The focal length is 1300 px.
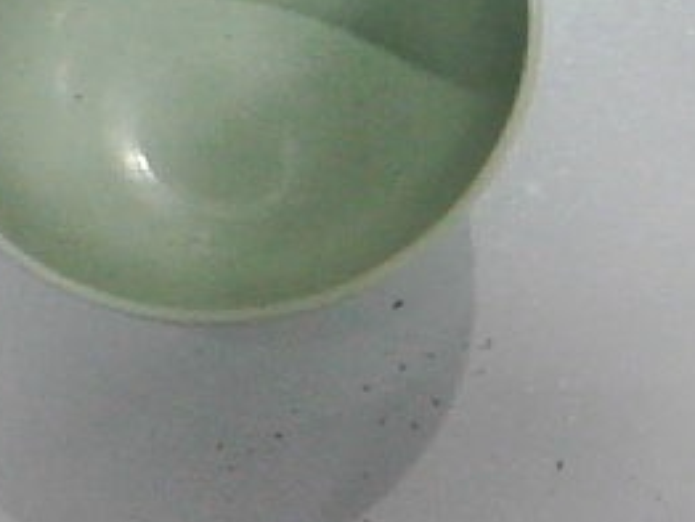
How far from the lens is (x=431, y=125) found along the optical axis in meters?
0.302

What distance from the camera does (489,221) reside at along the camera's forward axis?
1.088ft

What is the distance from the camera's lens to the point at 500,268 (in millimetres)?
328

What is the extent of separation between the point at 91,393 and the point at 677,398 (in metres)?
0.143

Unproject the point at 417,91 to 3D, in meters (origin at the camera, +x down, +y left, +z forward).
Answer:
(-0.040, -0.017, 0.310)

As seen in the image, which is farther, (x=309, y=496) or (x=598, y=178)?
(x=598, y=178)

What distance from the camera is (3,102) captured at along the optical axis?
294 millimetres

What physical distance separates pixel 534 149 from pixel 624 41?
3.9cm

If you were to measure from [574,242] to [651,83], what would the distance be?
0.049 metres

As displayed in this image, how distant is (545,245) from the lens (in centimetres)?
33.0

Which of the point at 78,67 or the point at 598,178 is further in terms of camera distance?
the point at 598,178

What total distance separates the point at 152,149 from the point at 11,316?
0.181ft

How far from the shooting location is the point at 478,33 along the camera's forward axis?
0.963 feet

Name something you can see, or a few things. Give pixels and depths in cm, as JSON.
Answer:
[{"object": "green bowl", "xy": [213, 33], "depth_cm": 32.5}]

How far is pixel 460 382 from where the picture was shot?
31.9 centimetres

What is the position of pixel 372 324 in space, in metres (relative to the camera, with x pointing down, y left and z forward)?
(0.016, -0.006, 0.324)

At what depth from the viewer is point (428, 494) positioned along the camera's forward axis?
31.2 centimetres
